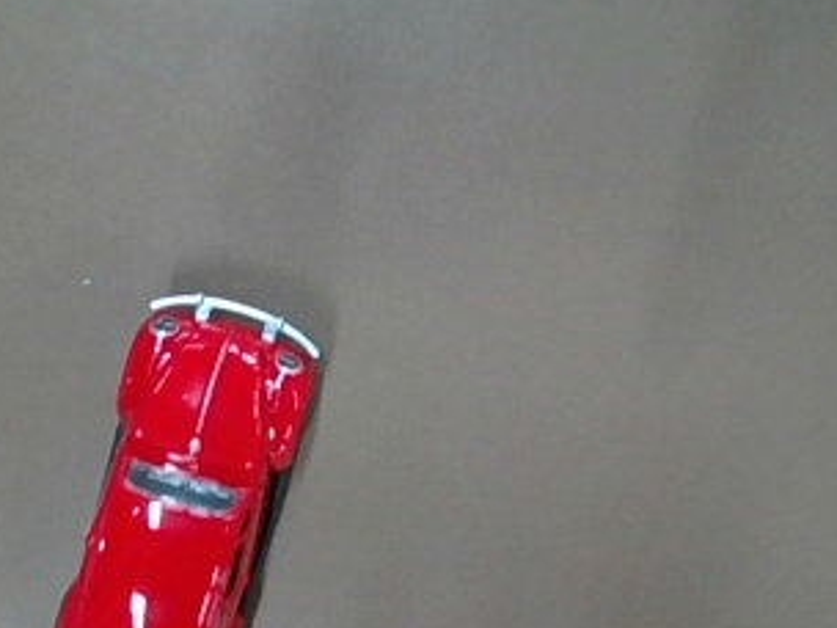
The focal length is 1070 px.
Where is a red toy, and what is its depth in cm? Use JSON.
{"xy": [221, 375], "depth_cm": 25.5}
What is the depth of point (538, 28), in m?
0.255
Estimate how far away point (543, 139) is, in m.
0.259
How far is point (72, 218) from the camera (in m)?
0.268
